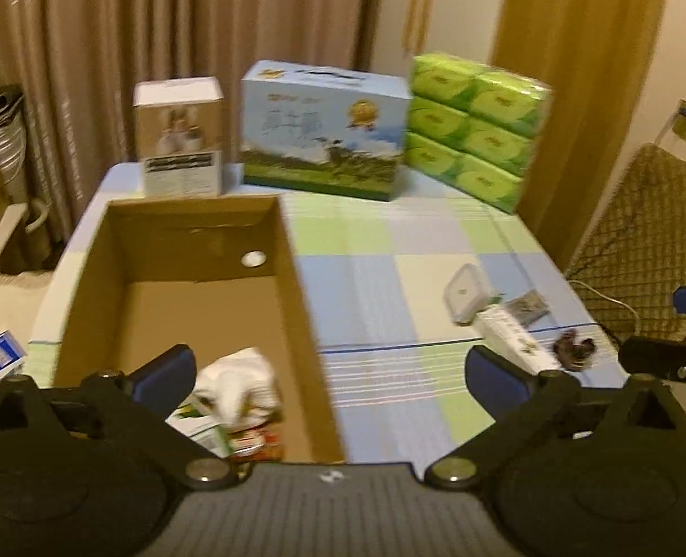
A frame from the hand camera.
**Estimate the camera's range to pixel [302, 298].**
Somewhere near 14.9 inches.

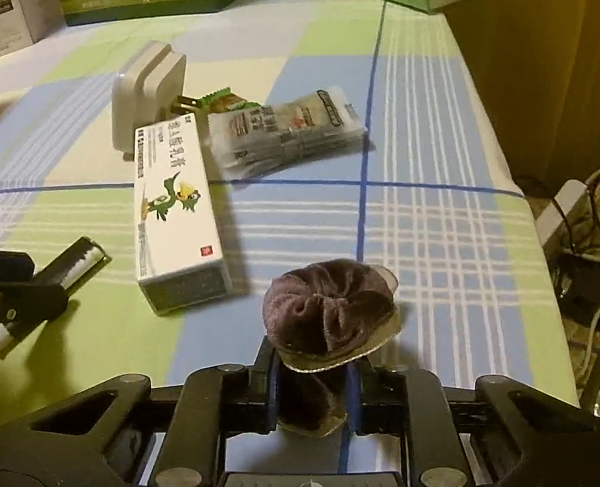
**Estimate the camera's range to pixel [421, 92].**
Somewhere near 12.2 inches.

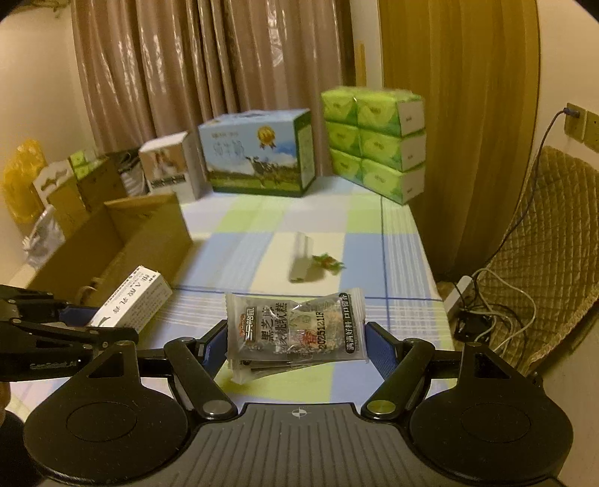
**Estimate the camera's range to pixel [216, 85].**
Somewhere near 51.0 inches.

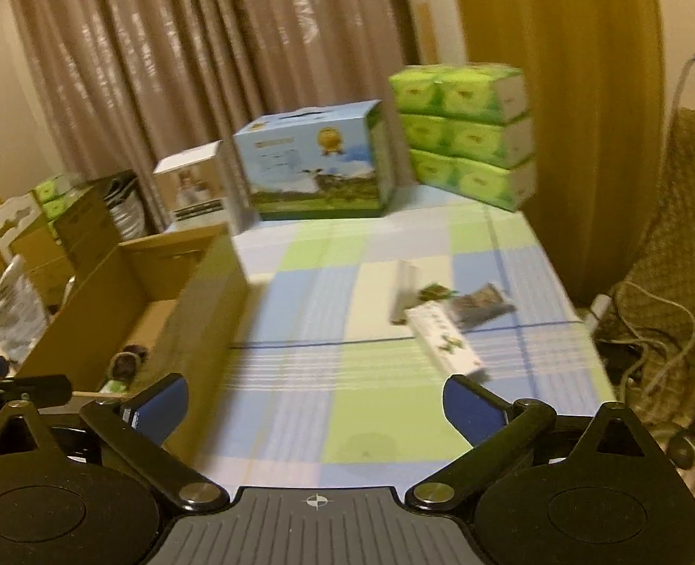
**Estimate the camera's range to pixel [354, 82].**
Somewhere near 58.0 inches.

